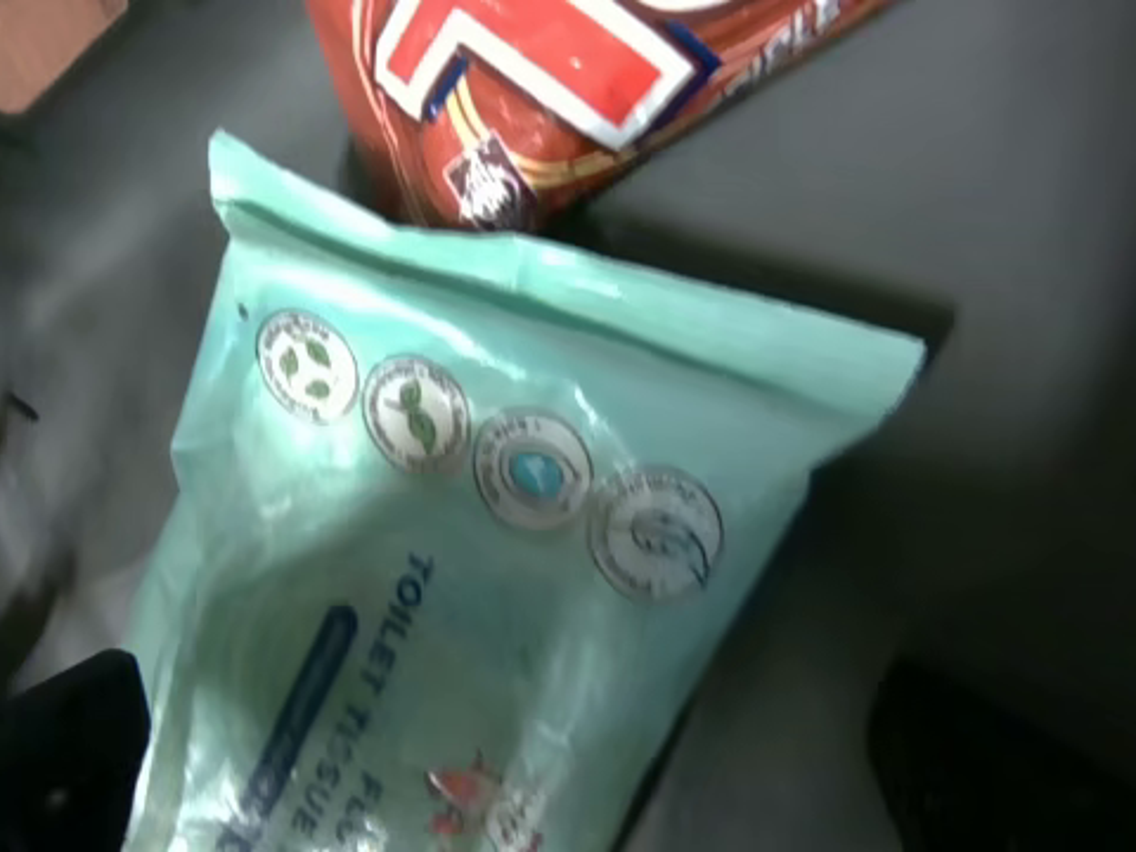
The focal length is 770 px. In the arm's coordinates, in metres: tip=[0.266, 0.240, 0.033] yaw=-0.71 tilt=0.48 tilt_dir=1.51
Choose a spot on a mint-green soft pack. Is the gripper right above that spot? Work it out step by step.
Mint-green soft pack: at (512, 427)
Where the gripper would land: (530, 657)
Gap right in the image ≈ 0.003 m
Gap up in the image ≈ 0.034 m
Image right, in the arm's axes = (cos(yaw), sin(yaw)) = (cos(-0.71), sin(-0.71)) = (0.758, -0.652)
Image up, in the arm's axes = (-sin(yaw), cos(yaw)) = (0.652, 0.758)
Move = gap right * image right + gap up * image up = 0.003 * (0.758, -0.652) + 0.034 * (0.652, 0.758) = (0.024, 0.024) m
Goal = tip + move = (0.266, 0.240) + (0.024, 0.024) = (0.290, 0.264) m
Length of the move = sqrt(0.024^2 + 0.024^2) = 0.034 m
Lined up (within 0.02 m)? 0.034 >= 0.02, so no
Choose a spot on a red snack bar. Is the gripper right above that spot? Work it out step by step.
Red snack bar: at (512, 95)
Where the gripper would land: (530, 657)
Gap right in the image ≈ 0.003 m
Gap up in the image ≈ 0.070 m
Image right, in the arm's axes = (cos(yaw), sin(yaw)) = (cos(-0.71), sin(-0.71)) = (0.758, -0.652)
Image up, in the arm's axes = (-sin(yaw), cos(yaw)) = (0.652, 0.758)
Move = gap right * image right + gap up * image up = 0.003 * (0.758, -0.652) + 0.070 * (0.652, 0.758) = (0.048, 0.051) m
Goal = tip + move = (0.266, 0.240) + (0.048, 0.051) = (0.314, 0.291) m
Length of the move = sqrt(0.048^2 + 0.051^2) = 0.070 m
Lined up (within 0.02 m)? 0.070 >= 0.02, so no
